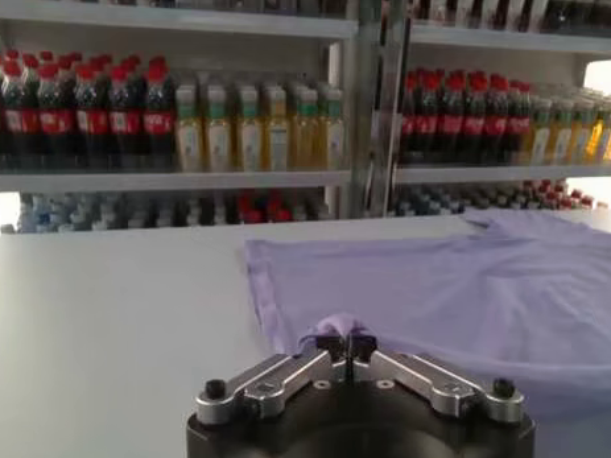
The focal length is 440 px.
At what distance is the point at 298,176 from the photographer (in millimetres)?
1096

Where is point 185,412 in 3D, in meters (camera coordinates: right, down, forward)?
(-0.081, 0.124, 0.295)

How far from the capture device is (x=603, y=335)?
38.3cm

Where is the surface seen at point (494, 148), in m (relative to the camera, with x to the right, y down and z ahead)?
(0.535, -0.227, 1.218)

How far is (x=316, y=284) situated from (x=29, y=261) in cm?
31.1

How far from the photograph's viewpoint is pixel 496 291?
451mm

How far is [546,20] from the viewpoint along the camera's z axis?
1170mm

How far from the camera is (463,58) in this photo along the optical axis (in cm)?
146.3

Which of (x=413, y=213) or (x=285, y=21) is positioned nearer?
(x=285, y=21)

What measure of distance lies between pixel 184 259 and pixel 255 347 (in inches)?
7.03

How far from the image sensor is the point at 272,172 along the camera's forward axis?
1093 mm

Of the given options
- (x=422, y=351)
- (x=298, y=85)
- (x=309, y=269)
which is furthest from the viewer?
(x=298, y=85)

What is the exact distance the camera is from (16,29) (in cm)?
118.4

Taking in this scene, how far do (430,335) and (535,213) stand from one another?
405 millimetres

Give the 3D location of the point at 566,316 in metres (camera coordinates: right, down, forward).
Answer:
(0.253, 0.084, 0.410)

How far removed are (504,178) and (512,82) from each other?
27.9 cm

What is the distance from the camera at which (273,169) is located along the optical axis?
1103mm

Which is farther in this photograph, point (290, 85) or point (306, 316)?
point (290, 85)

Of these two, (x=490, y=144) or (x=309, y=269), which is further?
(x=490, y=144)

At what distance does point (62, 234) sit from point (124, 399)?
314 millimetres

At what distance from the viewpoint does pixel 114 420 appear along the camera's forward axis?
0.286m

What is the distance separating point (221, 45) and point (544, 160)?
101.8 cm

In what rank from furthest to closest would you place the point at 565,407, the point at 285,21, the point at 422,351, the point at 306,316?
the point at 285,21
the point at 306,316
the point at 422,351
the point at 565,407
